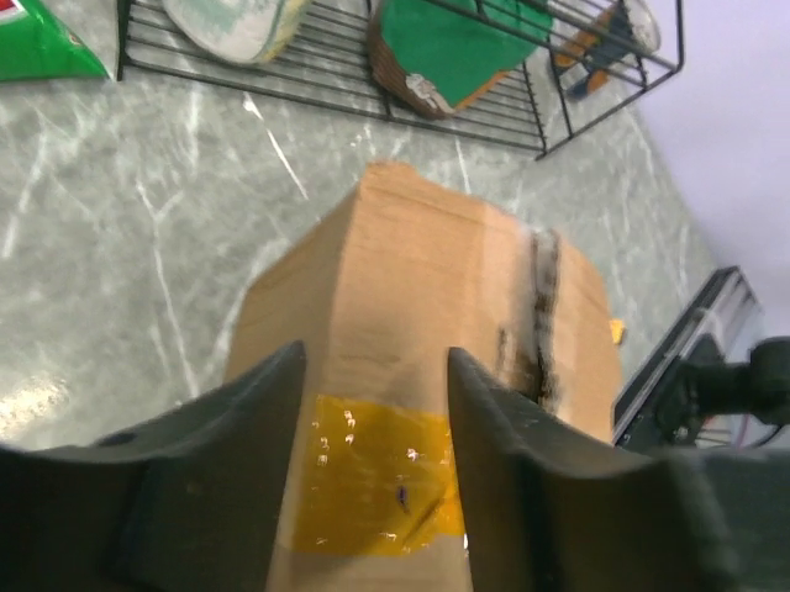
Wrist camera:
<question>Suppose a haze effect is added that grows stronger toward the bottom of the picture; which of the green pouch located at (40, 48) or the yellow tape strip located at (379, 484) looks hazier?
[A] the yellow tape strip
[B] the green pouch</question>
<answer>[A] the yellow tape strip</answer>
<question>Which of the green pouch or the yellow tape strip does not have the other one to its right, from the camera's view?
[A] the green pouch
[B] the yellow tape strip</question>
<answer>[B] the yellow tape strip</answer>
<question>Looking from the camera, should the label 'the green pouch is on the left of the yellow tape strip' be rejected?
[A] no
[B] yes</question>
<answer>[A] no</answer>
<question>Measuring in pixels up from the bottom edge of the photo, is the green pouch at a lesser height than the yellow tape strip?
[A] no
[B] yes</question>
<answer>[A] no</answer>
